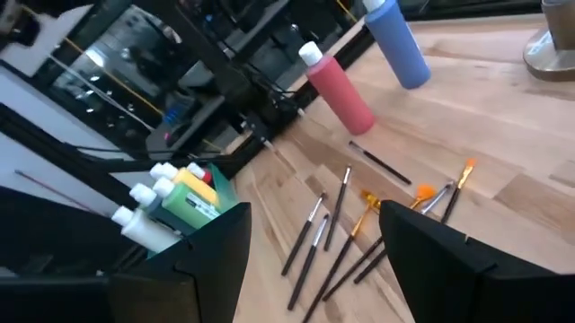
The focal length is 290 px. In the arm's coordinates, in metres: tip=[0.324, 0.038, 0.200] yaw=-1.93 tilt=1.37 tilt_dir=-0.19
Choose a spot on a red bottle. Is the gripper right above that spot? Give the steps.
Red bottle: at (341, 90)
Where the gripper would land: below the image
Gap right in the image ≈ -0.012 m
Gap up in the image ≈ 0.343 m
Image right, in the arm's axes = (cos(yaw), sin(yaw)) = (cos(-1.93), sin(-1.93)) = (-0.352, -0.936)
Image up, in the arm's axes = (-sin(yaw), cos(yaw)) = (0.936, -0.352)
Move = gap right * image right + gap up * image up = -0.012 * (-0.352, -0.936) + 0.343 * (0.936, -0.352) = (0.325, -0.110) m
Target = tip + move = (0.324, 0.038) + (0.325, -0.110) = (0.649, -0.072) m
Distance to move = sqrt(0.325^2 + (-0.110)^2) = 0.343 m
Lined up (within 0.02 m)? 0.343 >= 0.02, so no
